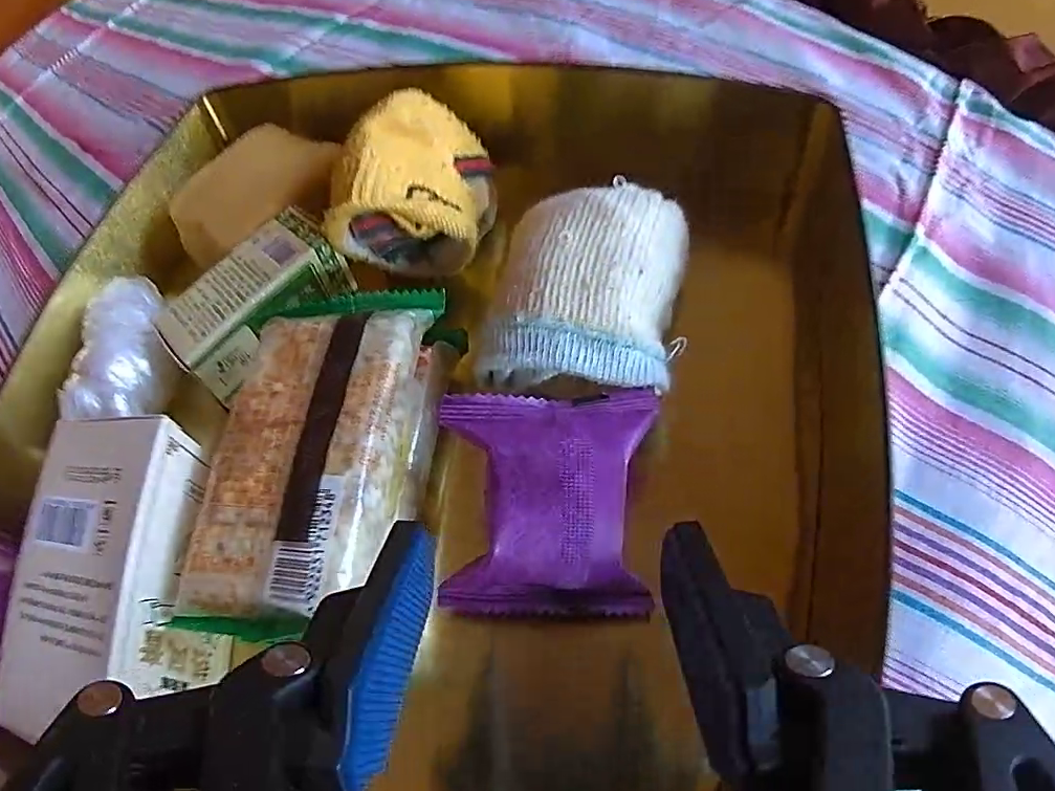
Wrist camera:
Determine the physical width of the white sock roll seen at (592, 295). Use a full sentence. The real-world width of the white sock roll seen at (592, 295) is close to 5.4 centimeters.
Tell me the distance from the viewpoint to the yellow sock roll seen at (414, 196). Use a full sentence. In camera coordinates, the yellow sock roll seen at (414, 196) has a depth of 20.9 centimeters.
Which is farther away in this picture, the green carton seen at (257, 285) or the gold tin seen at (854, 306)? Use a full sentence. Of the green carton seen at (257, 285) and the gold tin seen at (854, 306), the more distant from the viewpoint is the green carton.
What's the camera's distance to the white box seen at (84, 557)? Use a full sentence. The distance from the camera to the white box seen at (84, 557) is 13.2 centimeters.
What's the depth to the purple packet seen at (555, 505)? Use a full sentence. Looking through the camera, the purple packet seen at (555, 505) is about 15.5 centimeters away.
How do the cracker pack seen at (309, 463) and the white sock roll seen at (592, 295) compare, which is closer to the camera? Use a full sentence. Checking the cracker pack seen at (309, 463) against the white sock roll seen at (592, 295), the one with less depth is the cracker pack.
